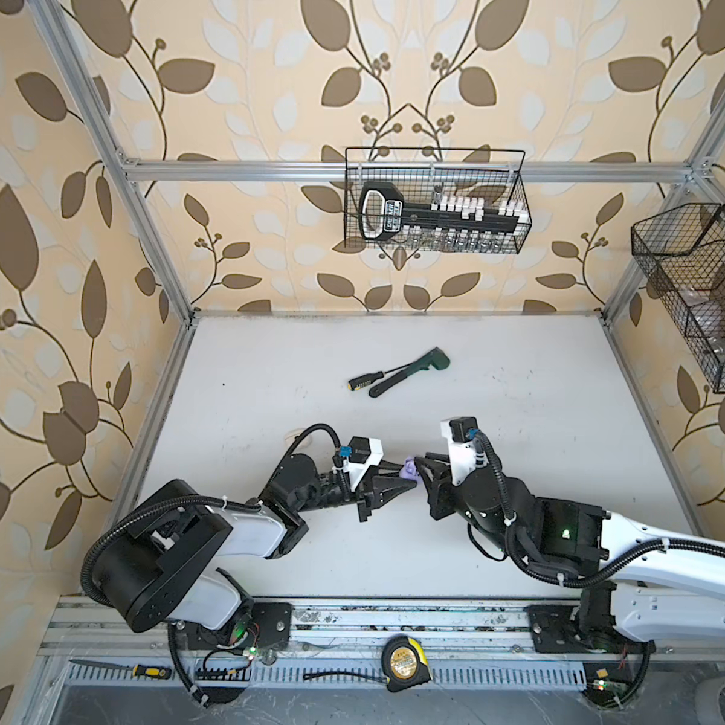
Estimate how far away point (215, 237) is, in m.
1.084
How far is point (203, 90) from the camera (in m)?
0.836
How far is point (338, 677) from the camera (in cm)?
71.0
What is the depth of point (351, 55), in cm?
78.9
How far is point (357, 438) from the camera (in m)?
0.666
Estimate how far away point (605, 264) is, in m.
1.127
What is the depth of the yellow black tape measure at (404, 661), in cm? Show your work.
Edge pixels: (382, 666), (427, 656)
Real size ≈ 7.1 cm
Size in pixels = √((427 - 382)² + (666 - 656)²) = 46 px
Focal length ≈ 440 px
Distance = focal length · real size / size in pixels = 440 · 7.1 / 46 = 67.9 cm
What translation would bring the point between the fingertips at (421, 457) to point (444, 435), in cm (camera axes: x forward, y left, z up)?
-8.6, -2.4, 5.0
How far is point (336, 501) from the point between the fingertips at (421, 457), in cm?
15.1
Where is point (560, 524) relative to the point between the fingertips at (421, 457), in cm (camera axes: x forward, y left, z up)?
-18.8, -14.4, -3.7
